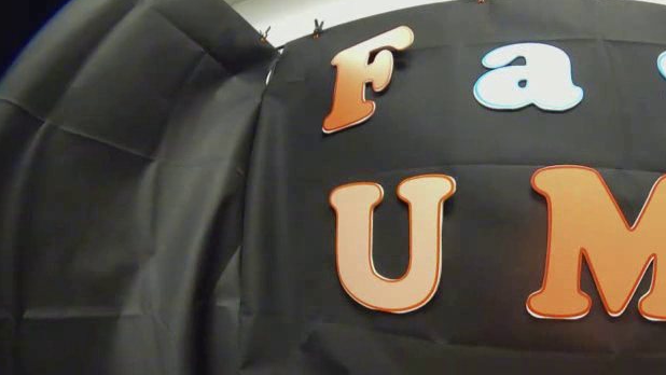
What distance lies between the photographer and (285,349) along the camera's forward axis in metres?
0.83

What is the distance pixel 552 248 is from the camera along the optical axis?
1.724 feet

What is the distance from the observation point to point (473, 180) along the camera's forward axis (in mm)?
671

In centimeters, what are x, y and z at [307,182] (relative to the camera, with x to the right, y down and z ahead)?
(-7.2, -1.7, 97.6)

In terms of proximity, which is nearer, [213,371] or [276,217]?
[213,371]

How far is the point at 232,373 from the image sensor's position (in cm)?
76.0

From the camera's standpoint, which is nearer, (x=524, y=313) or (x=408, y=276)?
(x=524, y=313)

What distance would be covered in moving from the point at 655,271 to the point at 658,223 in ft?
0.34

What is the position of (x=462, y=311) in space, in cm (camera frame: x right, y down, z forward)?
(24.8, 27.5, 59.5)

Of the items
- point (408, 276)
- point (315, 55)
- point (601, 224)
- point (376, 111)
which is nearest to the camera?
point (601, 224)

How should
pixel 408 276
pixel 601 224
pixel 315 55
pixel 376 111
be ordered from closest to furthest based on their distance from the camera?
pixel 601 224
pixel 408 276
pixel 376 111
pixel 315 55

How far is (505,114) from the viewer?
2.301 feet

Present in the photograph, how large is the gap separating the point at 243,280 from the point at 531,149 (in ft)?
2.66

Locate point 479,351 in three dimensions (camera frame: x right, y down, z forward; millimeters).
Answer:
(272, 362, 554)

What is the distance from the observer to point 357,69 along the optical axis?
1030 millimetres

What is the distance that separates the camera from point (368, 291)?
733mm

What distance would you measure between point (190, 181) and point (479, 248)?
0.80m

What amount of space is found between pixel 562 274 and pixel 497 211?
0.19m

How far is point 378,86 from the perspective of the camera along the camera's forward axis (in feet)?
3.11

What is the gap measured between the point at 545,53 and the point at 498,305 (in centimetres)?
72.2

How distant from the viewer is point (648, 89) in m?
0.54

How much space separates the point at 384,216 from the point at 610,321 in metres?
0.55

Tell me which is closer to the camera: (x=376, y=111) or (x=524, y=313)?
(x=524, y=313)
